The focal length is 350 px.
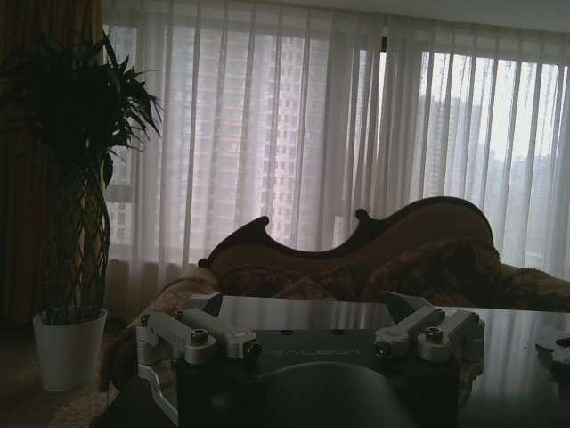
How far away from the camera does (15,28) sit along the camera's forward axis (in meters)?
2.159

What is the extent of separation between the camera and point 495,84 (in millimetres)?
2623

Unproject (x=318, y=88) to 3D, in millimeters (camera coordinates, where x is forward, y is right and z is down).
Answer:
(2506, 232, -929)

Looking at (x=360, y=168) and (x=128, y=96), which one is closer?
(x=128, y=96)

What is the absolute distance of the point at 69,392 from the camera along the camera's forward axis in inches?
66.44

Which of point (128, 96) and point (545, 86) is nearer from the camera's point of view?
point (128, 96)

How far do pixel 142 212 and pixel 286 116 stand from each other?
4.029 ft

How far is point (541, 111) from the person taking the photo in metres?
2.656

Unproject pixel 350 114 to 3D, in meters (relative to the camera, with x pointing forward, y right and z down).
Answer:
(2.536, 0.466, -0.753)

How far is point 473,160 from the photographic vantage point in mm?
2647

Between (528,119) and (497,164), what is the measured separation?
1.359 ft

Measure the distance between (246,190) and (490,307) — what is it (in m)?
1.642

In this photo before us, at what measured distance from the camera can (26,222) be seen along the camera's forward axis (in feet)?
7.354

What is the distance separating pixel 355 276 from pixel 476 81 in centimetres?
189.6

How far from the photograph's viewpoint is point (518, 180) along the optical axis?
266.4 cm

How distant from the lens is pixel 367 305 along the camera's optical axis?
71.7 centimetres

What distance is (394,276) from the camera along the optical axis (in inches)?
68.10

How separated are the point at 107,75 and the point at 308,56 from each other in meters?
1.435

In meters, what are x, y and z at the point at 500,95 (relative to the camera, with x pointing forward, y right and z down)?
(2.631, 1.626, -0.929)

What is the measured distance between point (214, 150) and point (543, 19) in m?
2.324
